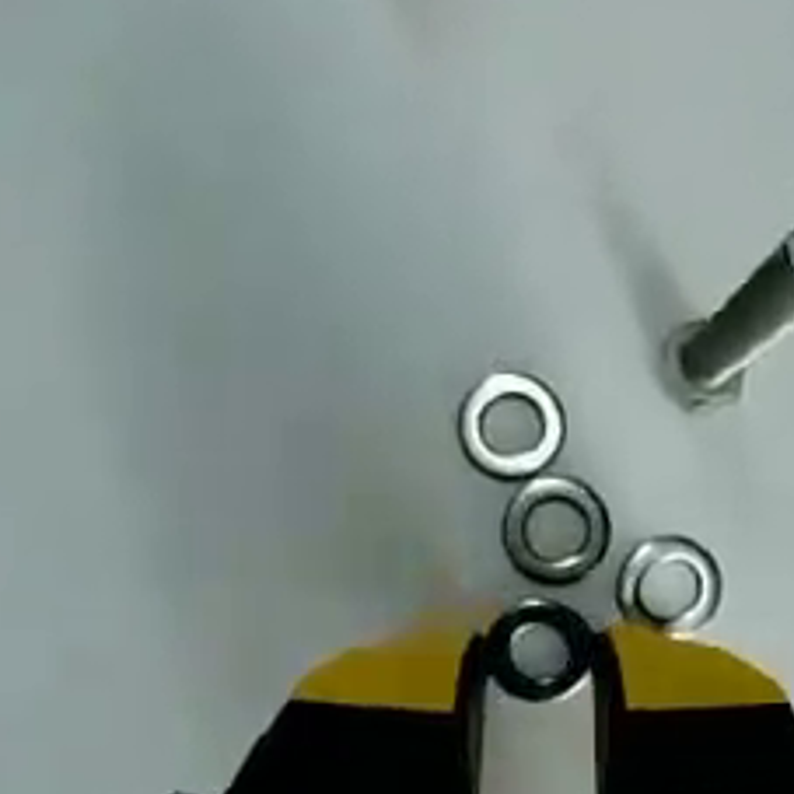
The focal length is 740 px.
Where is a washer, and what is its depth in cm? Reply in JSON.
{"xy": [505, 383], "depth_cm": 13.6}
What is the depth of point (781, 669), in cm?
12.2
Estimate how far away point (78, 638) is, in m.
0.12
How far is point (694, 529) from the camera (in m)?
0.13
